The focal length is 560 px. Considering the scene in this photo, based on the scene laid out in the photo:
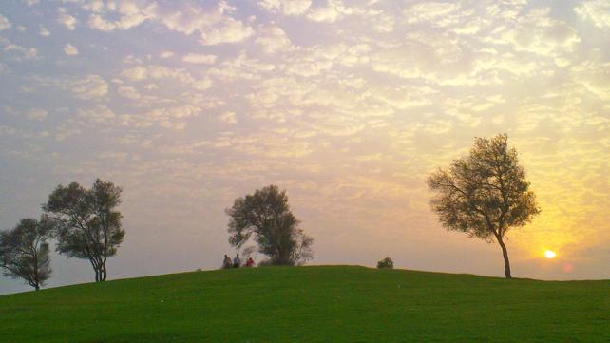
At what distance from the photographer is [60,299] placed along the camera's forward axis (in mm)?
49156

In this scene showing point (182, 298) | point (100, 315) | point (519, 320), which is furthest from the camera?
point (182, 298)

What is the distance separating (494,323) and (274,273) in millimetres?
35873

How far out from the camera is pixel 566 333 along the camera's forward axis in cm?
2423

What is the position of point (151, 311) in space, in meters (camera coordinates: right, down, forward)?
(-10.43, 9.49, 37.84)

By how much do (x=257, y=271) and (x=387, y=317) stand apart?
110 feet

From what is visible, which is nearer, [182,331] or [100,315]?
[182,331]

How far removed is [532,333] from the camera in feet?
81.3

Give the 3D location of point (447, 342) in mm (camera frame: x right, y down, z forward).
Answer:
(6064, 7252, 23609)

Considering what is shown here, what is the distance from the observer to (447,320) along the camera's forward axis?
96.0ft

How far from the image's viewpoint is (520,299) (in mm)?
37250

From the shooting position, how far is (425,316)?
30.9 metres

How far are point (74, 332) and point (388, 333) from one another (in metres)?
17.2

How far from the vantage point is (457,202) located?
232ft

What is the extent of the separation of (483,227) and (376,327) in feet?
150

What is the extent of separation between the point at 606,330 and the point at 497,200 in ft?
147

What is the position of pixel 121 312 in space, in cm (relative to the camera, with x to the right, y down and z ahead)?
(-1251, 957, 3788)

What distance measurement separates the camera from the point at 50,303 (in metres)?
46.4

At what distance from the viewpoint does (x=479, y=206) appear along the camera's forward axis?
69.3 meters

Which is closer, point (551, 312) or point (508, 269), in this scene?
point (551, 312)

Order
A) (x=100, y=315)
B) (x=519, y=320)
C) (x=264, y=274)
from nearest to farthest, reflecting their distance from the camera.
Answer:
(x=519, y=320) → (x=100, y=315) → (x=264, y=274)

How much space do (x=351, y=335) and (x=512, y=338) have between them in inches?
279

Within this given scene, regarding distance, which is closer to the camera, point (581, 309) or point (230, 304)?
point (581, 309)
